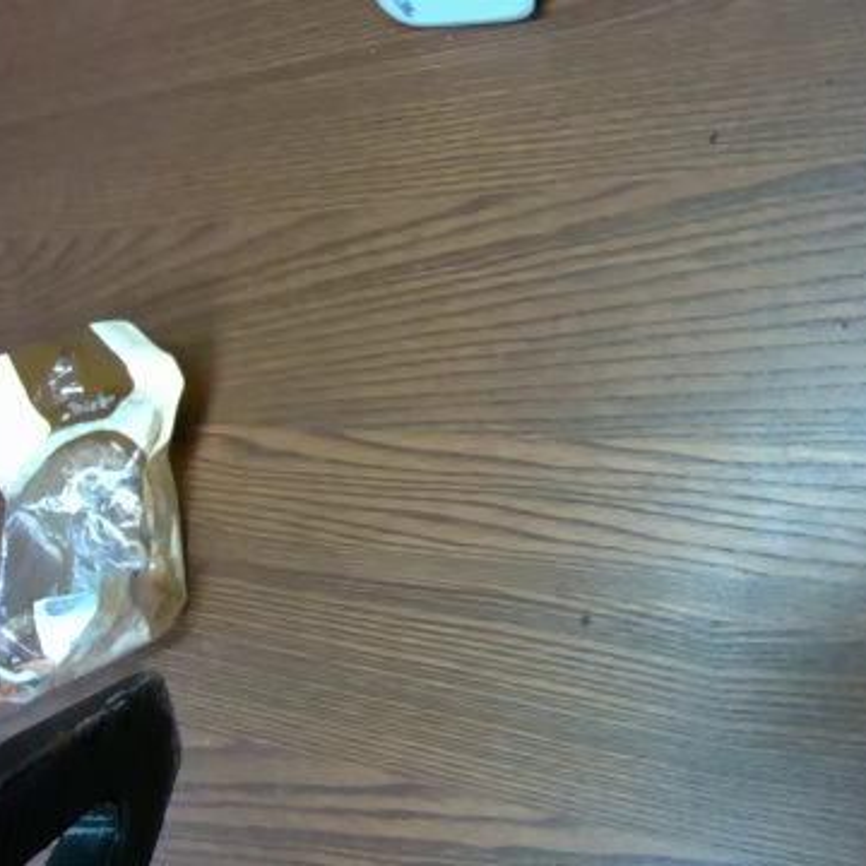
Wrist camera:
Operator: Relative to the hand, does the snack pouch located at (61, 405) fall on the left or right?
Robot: left
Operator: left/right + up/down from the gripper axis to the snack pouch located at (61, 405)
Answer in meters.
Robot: left 0.272 meters, down 0.095 meters
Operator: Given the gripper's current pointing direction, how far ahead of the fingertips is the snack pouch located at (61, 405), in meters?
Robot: 0.322 meters
